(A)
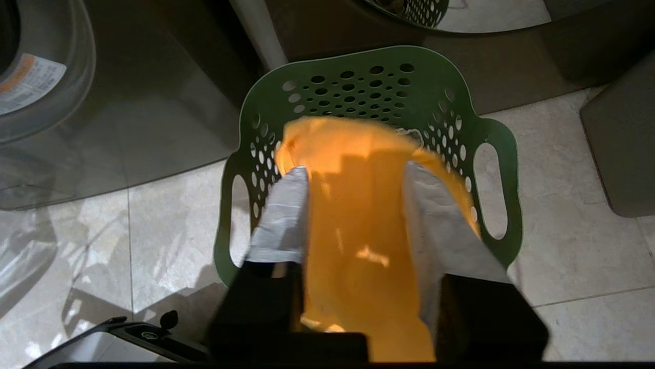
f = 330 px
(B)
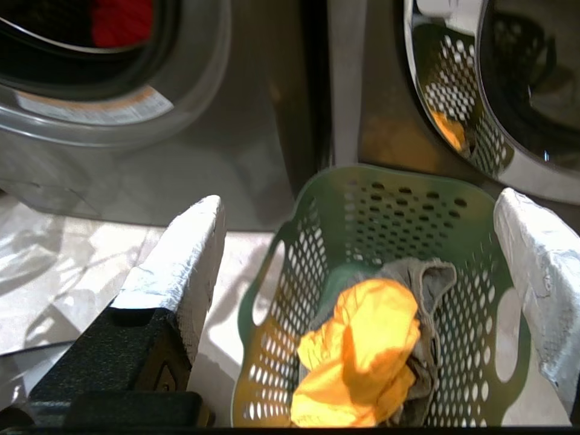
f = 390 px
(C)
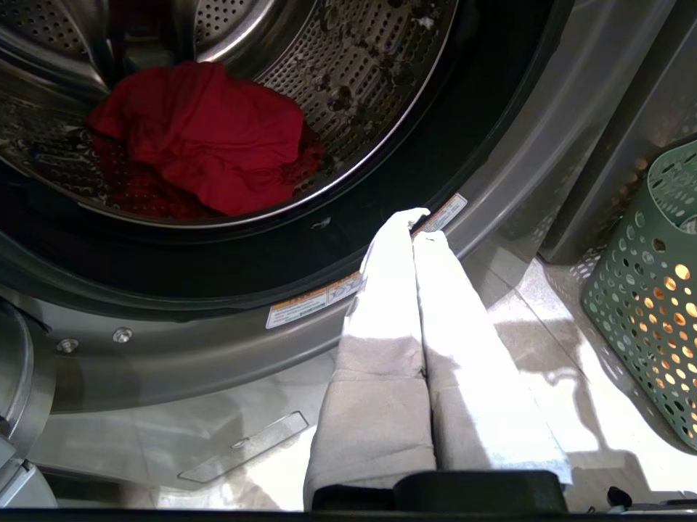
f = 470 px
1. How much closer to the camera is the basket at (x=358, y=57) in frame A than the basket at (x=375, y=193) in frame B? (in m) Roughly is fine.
0.17 m
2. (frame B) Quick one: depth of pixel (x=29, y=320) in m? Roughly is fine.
Approx. 0.90 m
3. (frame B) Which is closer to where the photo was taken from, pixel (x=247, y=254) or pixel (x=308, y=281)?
Pixel (x=308, y=281)
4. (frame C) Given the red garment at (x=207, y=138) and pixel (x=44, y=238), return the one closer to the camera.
Pixel (x=44, y=238)
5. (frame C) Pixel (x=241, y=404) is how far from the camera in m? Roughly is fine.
Approx. 0.53 m
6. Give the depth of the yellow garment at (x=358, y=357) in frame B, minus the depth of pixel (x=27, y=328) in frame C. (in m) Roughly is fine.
0.31 m
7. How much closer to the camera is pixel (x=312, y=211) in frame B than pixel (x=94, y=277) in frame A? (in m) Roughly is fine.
0.16 m
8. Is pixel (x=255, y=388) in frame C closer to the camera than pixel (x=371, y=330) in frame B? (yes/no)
Yes
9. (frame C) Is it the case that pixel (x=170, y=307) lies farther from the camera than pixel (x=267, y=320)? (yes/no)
No
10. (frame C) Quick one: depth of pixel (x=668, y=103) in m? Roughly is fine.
Approx. 0.53 m
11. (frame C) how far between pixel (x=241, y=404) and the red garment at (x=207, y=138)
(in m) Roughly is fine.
Approx. 0.34 m
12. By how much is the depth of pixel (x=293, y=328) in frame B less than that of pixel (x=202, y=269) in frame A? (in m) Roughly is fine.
0.13 m
